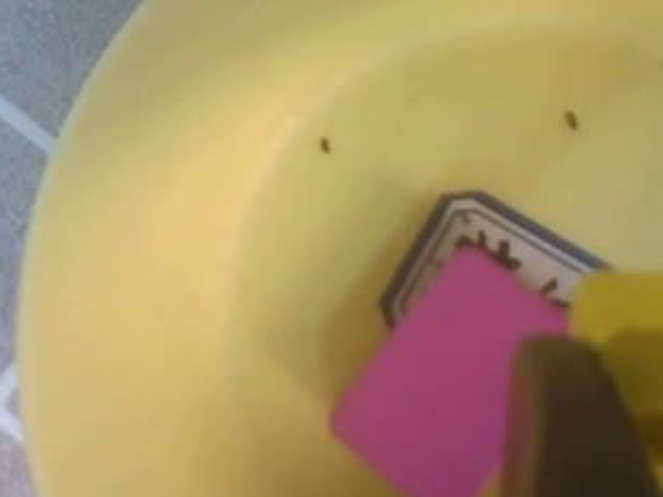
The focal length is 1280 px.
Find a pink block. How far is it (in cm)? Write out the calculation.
Pixel: (425, 410)
Endpoints: (386, 477), (529, 291)
Span in pixels = √((529 − 386)² + (477 − 291)²) = 235 px
Physical span ≈ 3.2 cm
Depth = focal length × physical span ÷ span in pixels = 1280 × 3.2 ÷ 235 = 17.4 cm
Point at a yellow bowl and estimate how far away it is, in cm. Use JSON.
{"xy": [382, 43], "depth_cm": 18.6}
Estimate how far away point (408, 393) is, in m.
0.18
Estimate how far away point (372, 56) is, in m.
0.19
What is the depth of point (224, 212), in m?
0.19
